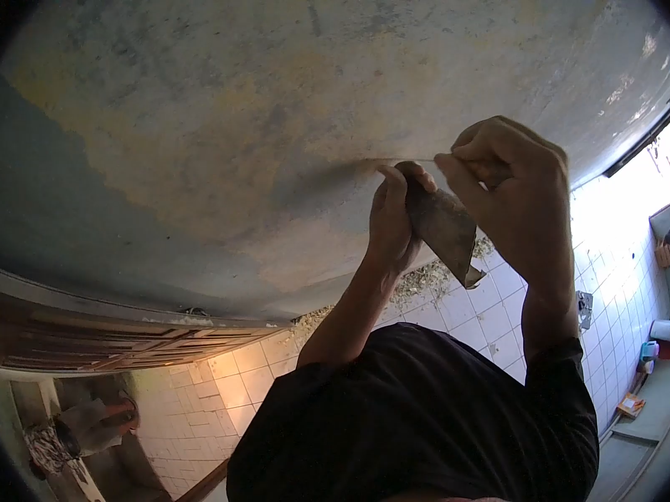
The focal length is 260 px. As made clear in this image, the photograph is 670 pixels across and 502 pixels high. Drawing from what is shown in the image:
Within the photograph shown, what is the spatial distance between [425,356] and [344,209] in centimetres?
25.0

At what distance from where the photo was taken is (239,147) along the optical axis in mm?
188

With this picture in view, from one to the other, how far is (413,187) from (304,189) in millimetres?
125

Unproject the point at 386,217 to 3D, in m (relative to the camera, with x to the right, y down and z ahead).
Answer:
(0.058, -0.038, 0.286)

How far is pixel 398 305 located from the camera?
4.779 ft

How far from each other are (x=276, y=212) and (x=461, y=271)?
226mm

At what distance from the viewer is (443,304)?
1425 millimetres

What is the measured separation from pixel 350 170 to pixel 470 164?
154 millimetres

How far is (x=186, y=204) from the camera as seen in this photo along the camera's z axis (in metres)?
0.223

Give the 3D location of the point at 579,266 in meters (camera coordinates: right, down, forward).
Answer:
(1.949, 0.120, 1.357)

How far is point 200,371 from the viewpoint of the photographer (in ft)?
4.749

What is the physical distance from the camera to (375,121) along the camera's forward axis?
8.76 inches

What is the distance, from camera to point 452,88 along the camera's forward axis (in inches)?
7.91

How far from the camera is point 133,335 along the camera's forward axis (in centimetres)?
45.8

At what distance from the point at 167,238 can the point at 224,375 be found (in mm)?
1510

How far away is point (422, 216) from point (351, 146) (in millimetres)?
107

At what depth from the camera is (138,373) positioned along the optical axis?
146.3 cm

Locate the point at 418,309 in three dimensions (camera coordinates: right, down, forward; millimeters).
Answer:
(491, 349, 1447)
